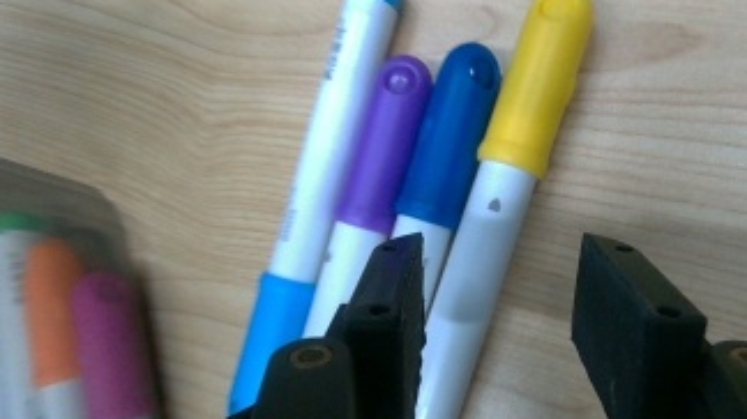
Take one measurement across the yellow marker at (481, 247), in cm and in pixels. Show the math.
Real span ≈ 1.4 cm
Opposite edges: (456, 238), (510, 257)
Apparent span = √((510 − 456)² + (257 − 238)²) = 57 px
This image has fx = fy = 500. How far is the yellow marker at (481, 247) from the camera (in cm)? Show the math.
Depth = focal length × real span / apparent span = 500 × 1.4 / 57 = 12.3 cm
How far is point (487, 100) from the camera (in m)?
0.124
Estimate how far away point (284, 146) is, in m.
0.157
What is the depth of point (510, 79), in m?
0.120
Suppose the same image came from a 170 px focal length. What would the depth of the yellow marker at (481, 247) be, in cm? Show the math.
Depth = focal length × real span / apparent span = 170 × 1.4 / 57 = 4.2 cm
